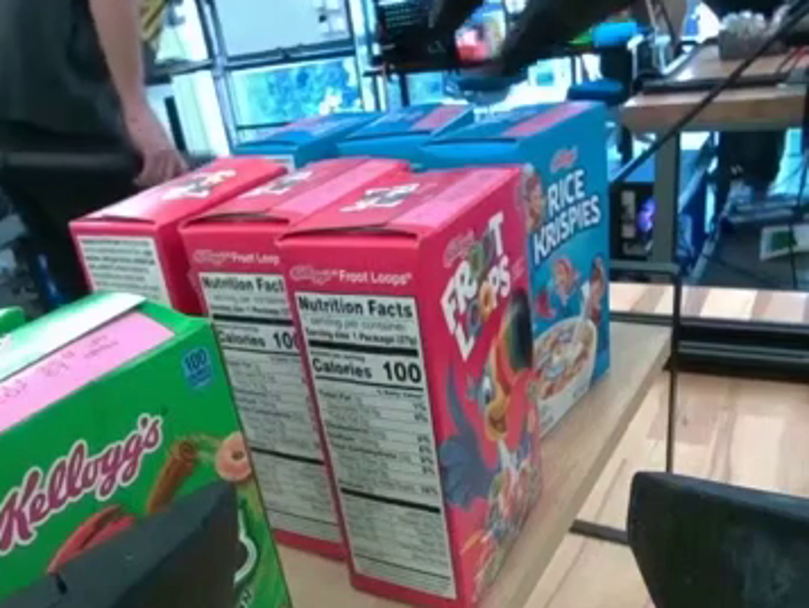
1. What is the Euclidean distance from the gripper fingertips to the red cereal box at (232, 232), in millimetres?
131 millimetres
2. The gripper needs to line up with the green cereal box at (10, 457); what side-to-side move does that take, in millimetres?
left: 69 millimetres
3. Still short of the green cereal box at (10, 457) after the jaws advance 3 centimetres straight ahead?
no
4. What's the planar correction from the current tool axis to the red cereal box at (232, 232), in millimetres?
left: 49 millimetres and up: 24 millimetres
